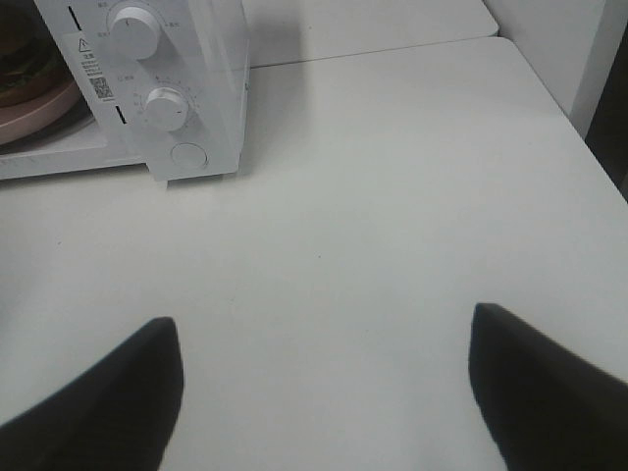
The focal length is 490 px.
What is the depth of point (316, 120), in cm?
57.4
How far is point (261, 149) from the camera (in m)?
0.55
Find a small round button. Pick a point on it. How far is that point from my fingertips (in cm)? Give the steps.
Where the fingertips would meet: pixel (316, 345), depth ≈ 12.0 cm
Small round button: pixel (167, 108), depth ≈ 43.3 cm
Ahead = object depth − fingertip depth = 43.3 − 12.0 = 31.3 cm
Right of the fingertips ≈ -13.0 cm
Down from the fingertips ≈ -12.8 cm
Straight-line distance = √(ahead² + right² + down²) = √(31.3² + (-13.0)² + (-12.8)²) = 36.2 cm
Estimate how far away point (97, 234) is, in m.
0.48
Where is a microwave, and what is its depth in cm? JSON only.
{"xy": [144, 78], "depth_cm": 43.0}
